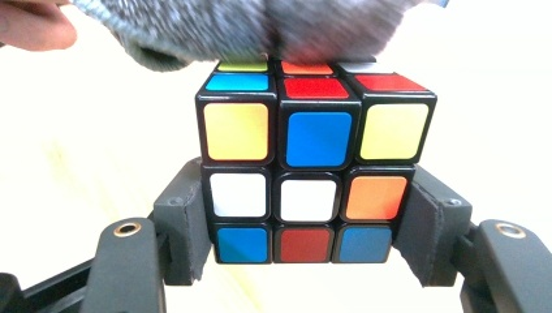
the scrambled colour cube near <315, 164> observed depth	2.9 inches
more distant of the cloth near <261, 29> / the surface at <448, 205>	the cloth near <261, 29>
depth reading for the surface at <296, 202>	3.1 inches
relative depth the surface at <486, 68> wrt the surface at <154, 82>	2.6 inches
